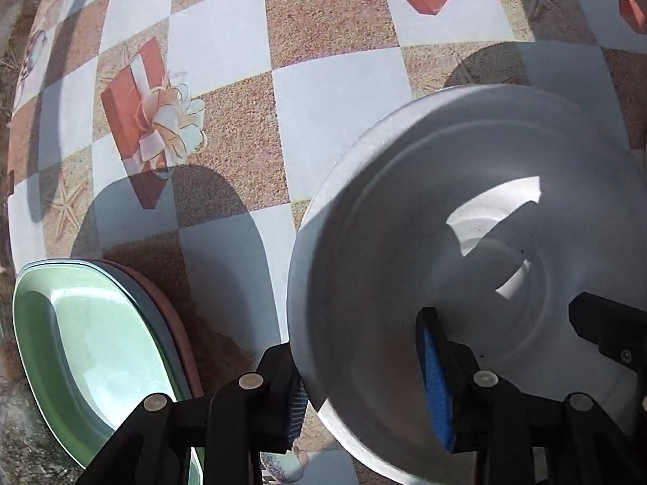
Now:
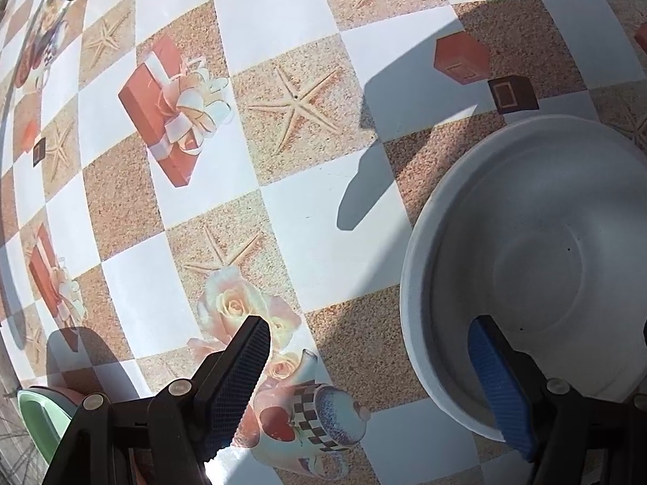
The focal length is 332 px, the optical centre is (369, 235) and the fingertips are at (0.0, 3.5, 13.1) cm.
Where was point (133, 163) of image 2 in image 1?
out of view
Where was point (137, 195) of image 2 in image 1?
[361, 8]
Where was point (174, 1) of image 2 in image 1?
out of view
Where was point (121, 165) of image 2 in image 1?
out of view
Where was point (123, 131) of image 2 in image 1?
out of view
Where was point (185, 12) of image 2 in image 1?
out of view
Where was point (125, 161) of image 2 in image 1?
out of view
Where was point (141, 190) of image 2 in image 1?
[370, 5]
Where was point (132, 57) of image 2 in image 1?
out of view
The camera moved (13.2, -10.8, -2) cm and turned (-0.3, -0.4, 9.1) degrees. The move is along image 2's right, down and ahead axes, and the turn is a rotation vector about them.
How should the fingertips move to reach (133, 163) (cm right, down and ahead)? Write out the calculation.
Same point in image 1: out of view, so can't triangulate
Depth ≈ 18.4 cm
Right of the camera ≈ -16.4 cm
Down from the camera ≈ -5.0 cm
Offset = (right, down, depth) - fingertips = (-16.4, -5.0, 18.4) - (0.0, 3.5, 13.1) = (-16.4, -8.5, 5.3) cm
Between the fingers? no
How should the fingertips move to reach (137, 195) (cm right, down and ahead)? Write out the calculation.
Same point in image 1: (361, 8)
Lens distortion: too large to triangulate
Depth ≈ 18.6 cm
Right of the camera ≈ -16.0 cm
Down from the camera ≈ -2.7 cm
Offset = (right, down, depth) - fingertips = (-16.0, -2.7, 18.6) - (0.0, 3.5, 13.1) = (-16.0, -6.2, 5.5) cm
Between the fingers? no
